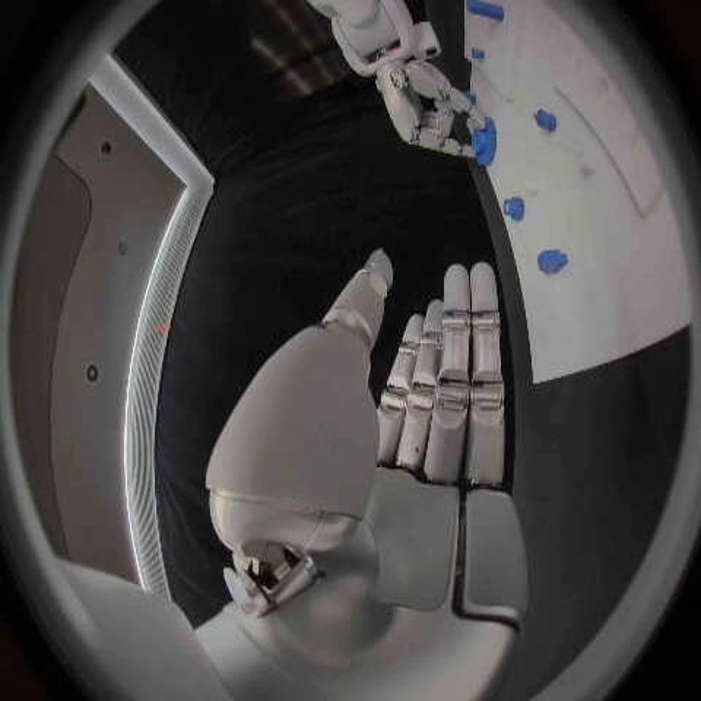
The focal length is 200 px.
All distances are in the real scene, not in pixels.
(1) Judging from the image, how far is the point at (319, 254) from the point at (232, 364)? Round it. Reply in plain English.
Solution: The point at (319, 254) and the point at (232, 364) sit about 55 cm from each other.
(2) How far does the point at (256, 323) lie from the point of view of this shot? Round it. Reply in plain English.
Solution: The point at (256, 323) sits 82 cm from the camera.
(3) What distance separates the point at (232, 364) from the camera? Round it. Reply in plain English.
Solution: In this image, the depth of the point at (232, 364) is roughly 81 cm.
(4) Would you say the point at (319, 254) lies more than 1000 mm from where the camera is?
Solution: No.
